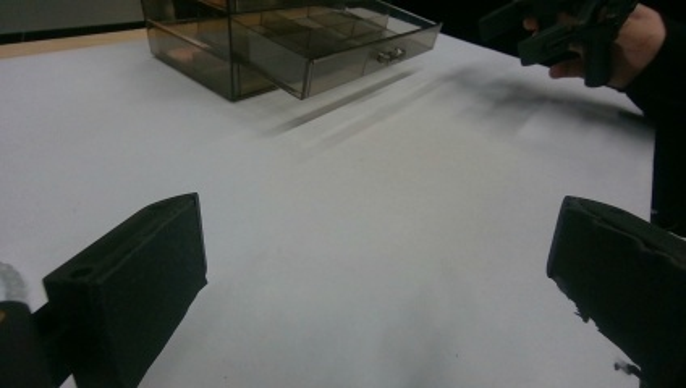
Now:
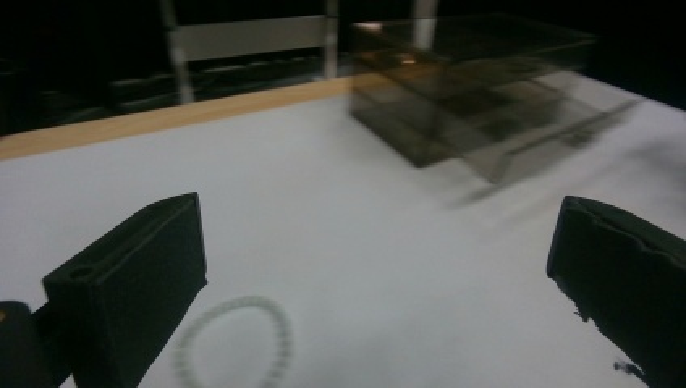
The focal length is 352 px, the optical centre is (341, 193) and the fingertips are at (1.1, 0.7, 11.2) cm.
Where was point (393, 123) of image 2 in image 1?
[199, 57]
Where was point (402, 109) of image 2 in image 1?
[205, 38]
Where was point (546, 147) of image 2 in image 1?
[353, 60]
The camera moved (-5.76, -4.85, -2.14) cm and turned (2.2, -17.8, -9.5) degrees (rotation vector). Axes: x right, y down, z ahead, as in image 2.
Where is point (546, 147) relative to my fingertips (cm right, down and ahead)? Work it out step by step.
Match in image 1: (353, 60)
Lens distortion: small
Without the rotation = (353, 60) rotated by (-2.2, 17.8, 9.5) degrees = (489, 80)
Parallax in y = 80 - 147 = -67 px
Pixels from centre = 80 - 193 = -113 px
Depth = (focal length × move down - pixels from centre × move ahead) / parallax = (352 × (-4.85) - (-113) × (-2.14)) / (-67) = (-1707.2 - 241.82) / (-67) = -1949.02 / (-67) = 29.1 cm
Right of the camera ≈ 17.1 cm
Down from the camera ≈ -3.8 cm
From the fingertips = (right, down, depth) - fingertips = (17.1, -3.8, 29.1) - (1.1, 0.7, 11.2) = (16.0, -4.5, 17.9) cm
Would closing now pinch that exact spot? no
